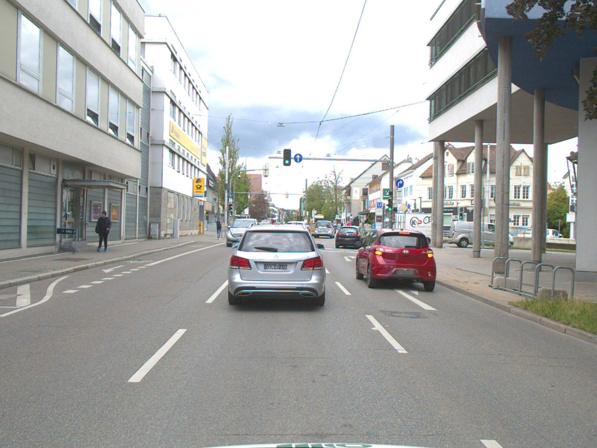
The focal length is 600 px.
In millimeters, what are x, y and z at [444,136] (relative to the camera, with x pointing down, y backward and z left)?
(-5222, -37741, -9165)

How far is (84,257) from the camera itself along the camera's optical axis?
23220mm

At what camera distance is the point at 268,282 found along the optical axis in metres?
10.2

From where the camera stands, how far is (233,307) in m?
11.1

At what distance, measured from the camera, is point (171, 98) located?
44376 millimetres

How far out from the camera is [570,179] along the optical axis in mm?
20376

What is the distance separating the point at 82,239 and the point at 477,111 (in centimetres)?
2011

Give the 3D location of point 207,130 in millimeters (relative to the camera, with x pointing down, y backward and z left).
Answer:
(-9815, -66129, 10056)

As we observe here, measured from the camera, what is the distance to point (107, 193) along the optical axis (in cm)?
3189

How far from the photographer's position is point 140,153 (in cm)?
3519

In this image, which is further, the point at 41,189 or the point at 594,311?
the point at 41,189

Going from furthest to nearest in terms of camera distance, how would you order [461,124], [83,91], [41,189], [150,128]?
[150,128]
[461,124]
[83,91]
[41,189]

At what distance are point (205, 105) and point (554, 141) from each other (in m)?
36.9

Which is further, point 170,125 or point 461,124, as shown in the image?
point 170,125

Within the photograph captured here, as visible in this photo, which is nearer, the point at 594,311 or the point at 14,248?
the point at 594,311

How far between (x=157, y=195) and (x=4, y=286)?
95.8ft

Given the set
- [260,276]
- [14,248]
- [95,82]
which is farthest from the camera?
[95,82]

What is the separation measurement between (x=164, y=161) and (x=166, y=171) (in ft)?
3.25

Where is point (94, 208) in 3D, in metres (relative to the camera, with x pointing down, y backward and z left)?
(-0.77, -30.89, 10.47)

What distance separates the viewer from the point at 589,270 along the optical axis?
19959 mm

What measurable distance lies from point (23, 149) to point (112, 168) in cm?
795

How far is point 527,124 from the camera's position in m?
33.0

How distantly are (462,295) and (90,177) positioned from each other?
2071cm
